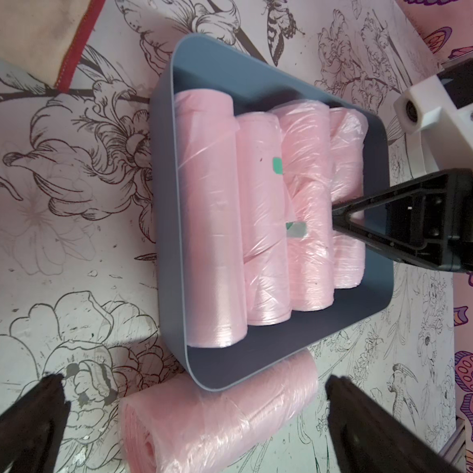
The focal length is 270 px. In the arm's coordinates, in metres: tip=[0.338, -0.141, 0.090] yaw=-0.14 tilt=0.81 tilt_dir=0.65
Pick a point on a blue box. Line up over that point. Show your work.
Blue box: pixel (207, 64)
Spot straight below the gripper: (118, 338)
Error right in the picture ≈ 0.041 m
Error up in the picture ≈ 0.155 m
Picture right, in the arm's axes = (cos(yaw), sin(yaw)) = (cos(-0.14), sin(-0.14)) = (0.990, -0.140)
Picture up, in the arm's axes = (-sin(yaw), cos(yaw)) = (0.140, 0.990)
Move = error right · picture right + error up · picture up = 0.041 · (0.990, -0.140) + 0.155 · (0.140, 0.990) = (0.062, 0.148) m
Goal = tip + move = (0.338, -0.141) + (0.062, 0.148) = (0.400, 0.007) m
Length of the move = √(0.062² + 0.148²) = 0.160 m
Lined up already (within 0.02 m)? 0.160 ≥ 0.02, so no
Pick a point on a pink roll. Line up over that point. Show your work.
Pink roll: pixel (191, 428)
Spot straight below the gripper: (118, 338)
Error right in the picture ≈ 0.022 m
Error up in the picture ≈ -0.035 m
Picture right, in the arm's axes = (cos(yaw), sin(yaw)) = (cos(-0.14), sin(-0.14)) = (0.990, -0.140)
Picture up, in the arm's axes = (-sin(yaw), cos(yaw)) = (0.140, 0.990)
Move = error right · picture right + error up · picture up = 0.022 · (0.990, -0.140) + (-0.035) · (0.140, 0.990) = (0.017, -0.038) m
Goal = tip + move = (0.338, -0.141) + (0.017, -0.038) = (0.355, -0.179) m
Length of the move = √(0.017² + (-0.038)²) = 0.042 m
Lined up already (within 0.02 m)? 0.042 ≥ 0.02, so no
